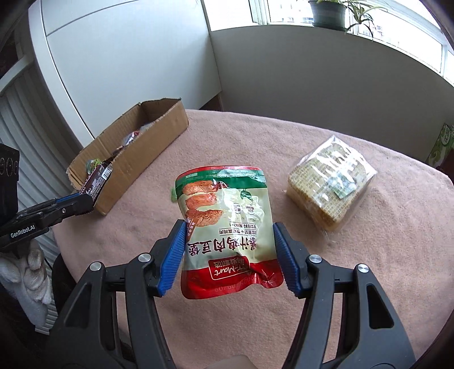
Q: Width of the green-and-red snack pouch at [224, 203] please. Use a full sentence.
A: The real-world width of the green-and-red snack pouch at [224, 203] is close to 5.5cm.
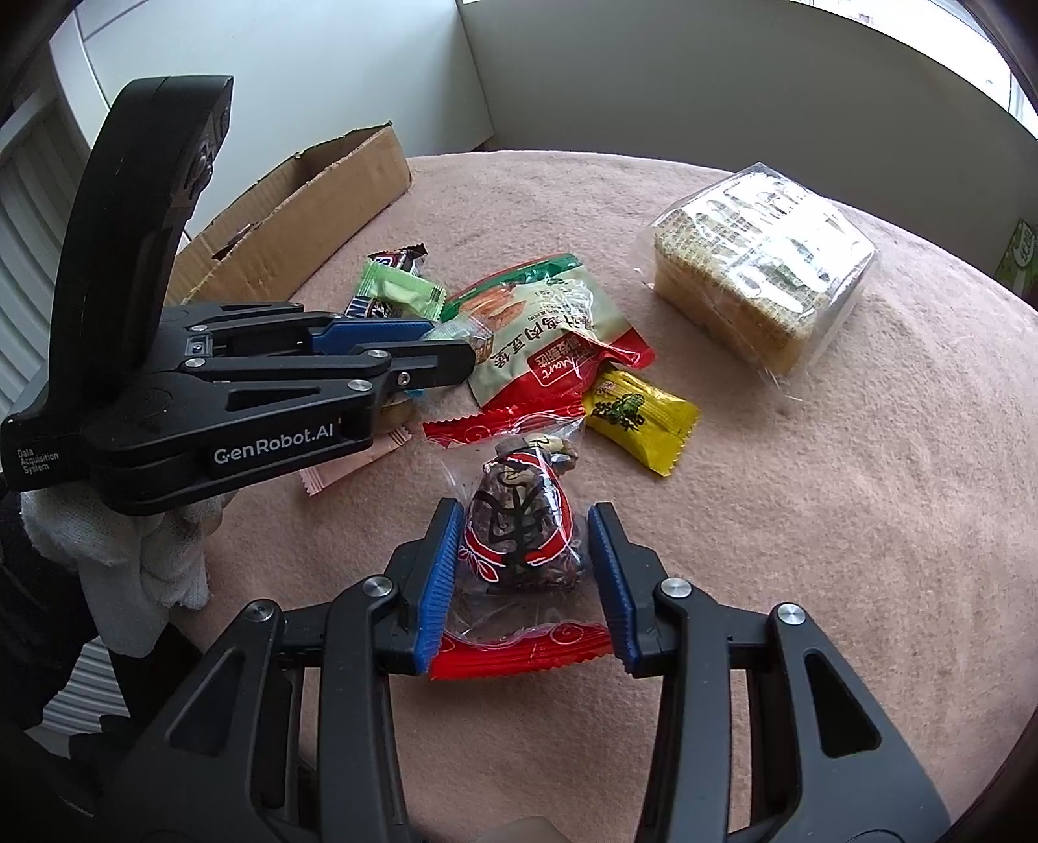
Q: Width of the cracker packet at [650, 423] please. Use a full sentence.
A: The real-world width of the cracker packet at [650, 423] is close to 2.4cm.
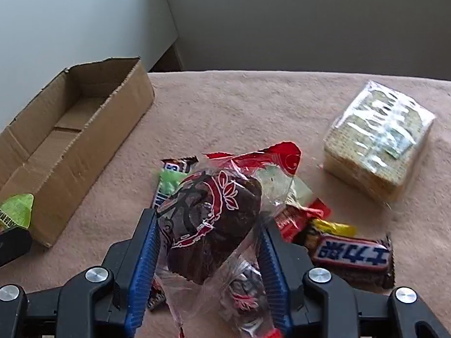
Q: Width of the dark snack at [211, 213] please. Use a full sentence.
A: The real-world width of the dark snack at [211, 213] is close to 4.1cm.
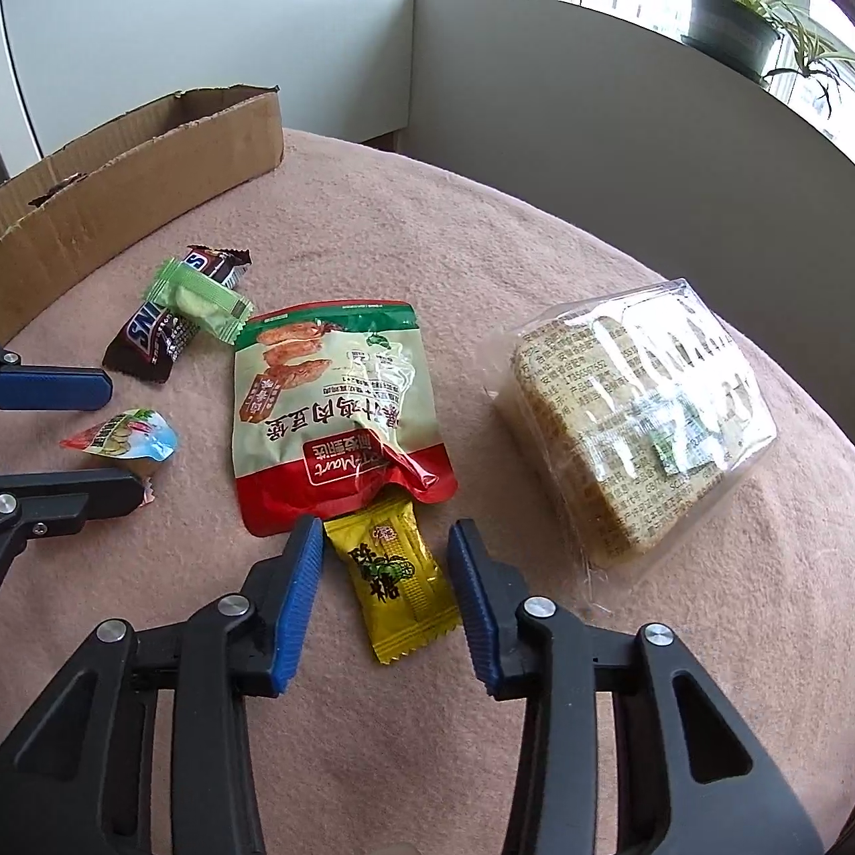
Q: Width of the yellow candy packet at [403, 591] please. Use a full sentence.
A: The real-world width of the yellow candy packet at [403, 591] is close to 2.4cm.
